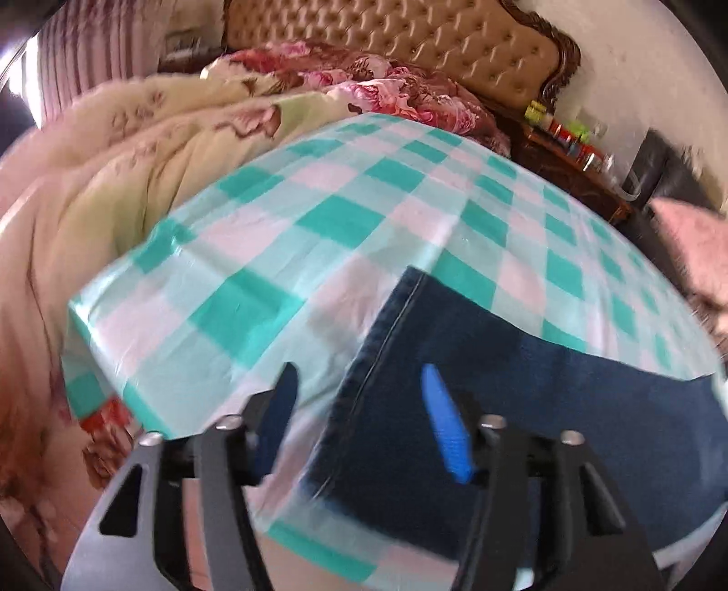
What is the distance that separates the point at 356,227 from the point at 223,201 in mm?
125

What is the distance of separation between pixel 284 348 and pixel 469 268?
158mm

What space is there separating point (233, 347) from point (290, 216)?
121 mm

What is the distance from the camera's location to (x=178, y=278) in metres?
0.162

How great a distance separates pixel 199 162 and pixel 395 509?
1.339 feet

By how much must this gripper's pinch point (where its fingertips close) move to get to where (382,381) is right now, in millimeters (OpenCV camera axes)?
(11, 11, 19)

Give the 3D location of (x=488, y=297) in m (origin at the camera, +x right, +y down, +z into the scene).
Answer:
(0.098, -0.001, 0.206)

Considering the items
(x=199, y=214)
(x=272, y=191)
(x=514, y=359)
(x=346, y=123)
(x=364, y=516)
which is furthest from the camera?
(x=346, y=123)

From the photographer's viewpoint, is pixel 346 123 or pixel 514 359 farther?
pixel 346 123

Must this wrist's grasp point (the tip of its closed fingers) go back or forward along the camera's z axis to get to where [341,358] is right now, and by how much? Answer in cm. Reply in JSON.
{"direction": "forward", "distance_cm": 2.2}

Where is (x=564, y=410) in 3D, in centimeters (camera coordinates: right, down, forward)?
(14.8, 8.3, 15.5)

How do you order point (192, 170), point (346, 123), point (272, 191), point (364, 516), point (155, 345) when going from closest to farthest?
1. point (364, 516)
2. point (155, 345)
3. point (272, 191)
4. point (192, 170)
5. point (346, 123)

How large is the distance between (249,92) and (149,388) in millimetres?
614

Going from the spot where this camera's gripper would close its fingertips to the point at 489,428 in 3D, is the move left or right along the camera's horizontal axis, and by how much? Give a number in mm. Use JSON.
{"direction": "right", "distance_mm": 38}

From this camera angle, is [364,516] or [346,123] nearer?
[364,516]

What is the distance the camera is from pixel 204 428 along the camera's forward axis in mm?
114

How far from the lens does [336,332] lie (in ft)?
0.530

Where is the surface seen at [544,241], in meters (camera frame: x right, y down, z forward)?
(0.219, -0.069, 0.282)

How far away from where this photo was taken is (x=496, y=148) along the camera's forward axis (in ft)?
2.644

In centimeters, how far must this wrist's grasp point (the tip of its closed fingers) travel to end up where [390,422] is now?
3.3

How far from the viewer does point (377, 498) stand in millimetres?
111

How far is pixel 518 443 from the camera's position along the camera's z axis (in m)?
0.062

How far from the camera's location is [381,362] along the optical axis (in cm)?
15.6

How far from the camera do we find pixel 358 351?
15.8 cm

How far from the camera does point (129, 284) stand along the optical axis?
0.485 feet

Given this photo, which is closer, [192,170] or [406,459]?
[406,459]

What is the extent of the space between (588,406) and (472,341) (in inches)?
4.84
